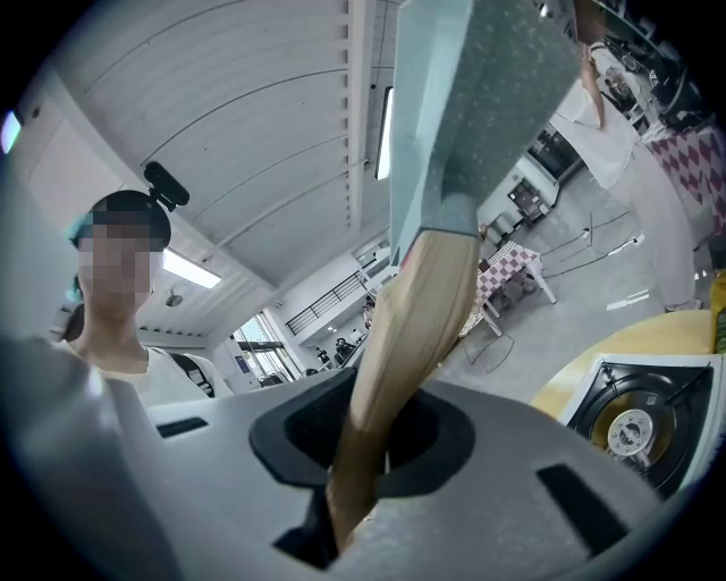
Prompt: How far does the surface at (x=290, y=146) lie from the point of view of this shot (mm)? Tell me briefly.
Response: The surface at (x=290, y=146) lies at roughly 1349 mm from the camera.

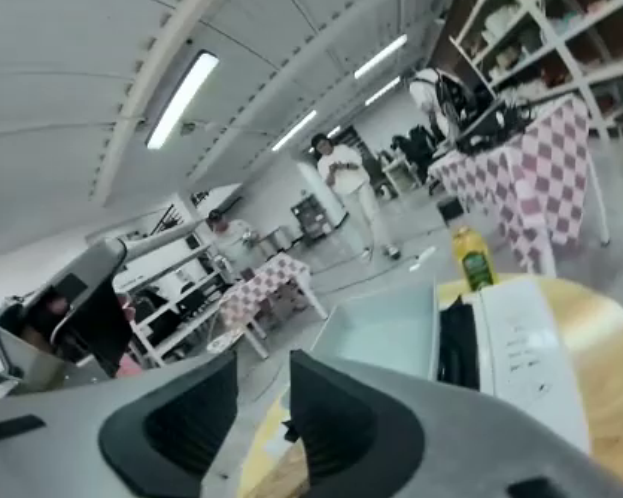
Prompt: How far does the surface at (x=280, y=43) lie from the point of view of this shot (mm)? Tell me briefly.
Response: The surface at (x=280, y=43) lies at roughly 2267 mm from the camera.

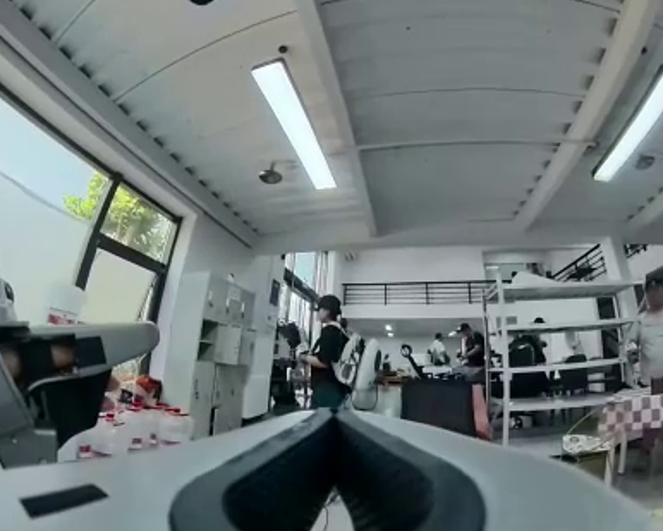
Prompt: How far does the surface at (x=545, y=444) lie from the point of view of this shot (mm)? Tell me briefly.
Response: The surface at (x=545, y=444) lies at roughly 1836 mm from the camera.

